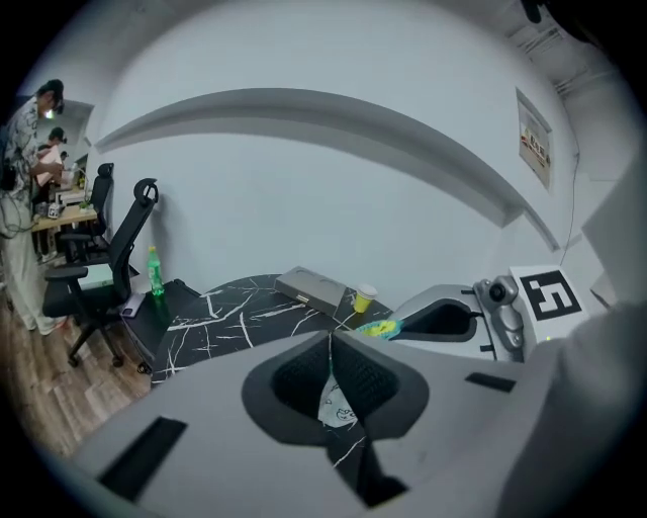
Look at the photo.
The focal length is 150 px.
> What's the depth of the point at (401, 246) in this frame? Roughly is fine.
Relative to the camera, the point at (401, 246) sits at a depth of 67 cm.
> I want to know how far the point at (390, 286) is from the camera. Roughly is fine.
The camera is separated from the point at (390, 286) by 72 cm.
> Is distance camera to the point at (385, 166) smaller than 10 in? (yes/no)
no
